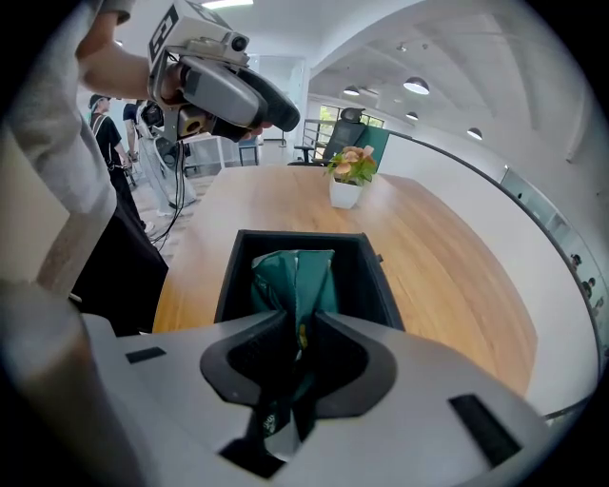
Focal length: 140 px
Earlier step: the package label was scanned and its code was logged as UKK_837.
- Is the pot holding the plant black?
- No, it's white.
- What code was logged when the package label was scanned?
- The logged code was UKK_837.
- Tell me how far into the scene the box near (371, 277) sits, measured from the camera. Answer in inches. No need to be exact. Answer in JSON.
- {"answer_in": 5}
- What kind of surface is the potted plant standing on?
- It is standing on a light brown wooden tabletop.
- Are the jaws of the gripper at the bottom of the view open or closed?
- Closed, on a green package.
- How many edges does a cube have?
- A cube has twelve edges.
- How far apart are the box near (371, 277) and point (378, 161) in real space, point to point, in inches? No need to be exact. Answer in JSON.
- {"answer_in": 48}
